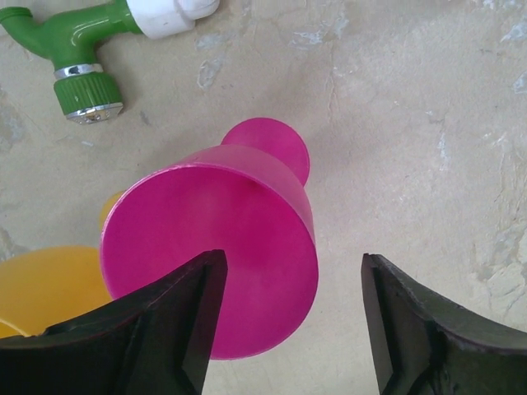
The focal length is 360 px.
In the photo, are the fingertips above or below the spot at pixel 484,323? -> above
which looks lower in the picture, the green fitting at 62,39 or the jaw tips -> the jaw tips
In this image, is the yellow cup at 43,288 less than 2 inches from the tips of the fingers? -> no
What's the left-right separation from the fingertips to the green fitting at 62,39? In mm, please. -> left 156 millimeters
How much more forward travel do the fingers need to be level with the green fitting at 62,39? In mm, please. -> 153 millimeters
